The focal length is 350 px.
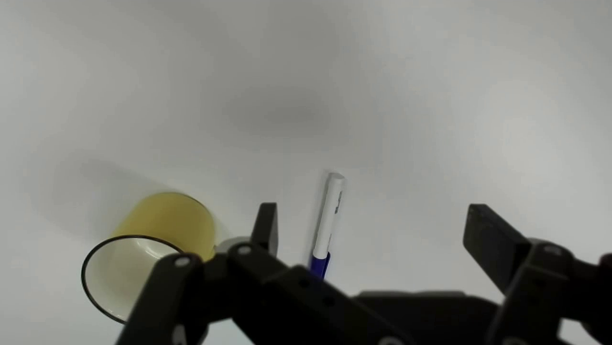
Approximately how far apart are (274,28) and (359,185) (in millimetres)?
168

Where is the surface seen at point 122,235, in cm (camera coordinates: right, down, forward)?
(-14.2, 4.7, 26.9)

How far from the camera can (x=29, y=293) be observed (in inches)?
15.50

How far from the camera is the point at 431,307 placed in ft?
0.301

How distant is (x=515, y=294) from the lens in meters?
0.087

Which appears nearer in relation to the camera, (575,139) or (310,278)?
(310,278)

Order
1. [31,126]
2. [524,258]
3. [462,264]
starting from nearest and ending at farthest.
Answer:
[524,258] < [31,126] < [462,264]

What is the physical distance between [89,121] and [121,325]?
25.4 centimetres

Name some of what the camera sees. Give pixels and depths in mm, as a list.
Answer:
- mug (179, 217): 311 mm
- marker (330, 216): 362 mm

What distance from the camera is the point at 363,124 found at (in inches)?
12.96

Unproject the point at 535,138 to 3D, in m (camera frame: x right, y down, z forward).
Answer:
(0.223, -0.035, 0.344)

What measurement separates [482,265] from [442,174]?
0.224m

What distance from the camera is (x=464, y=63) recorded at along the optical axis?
310mm

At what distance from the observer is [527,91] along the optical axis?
0.324 meters

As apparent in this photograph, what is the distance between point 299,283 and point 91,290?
0.270 meters

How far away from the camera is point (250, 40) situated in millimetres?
293

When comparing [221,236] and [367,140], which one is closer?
[367,140]

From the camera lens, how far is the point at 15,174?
333mm
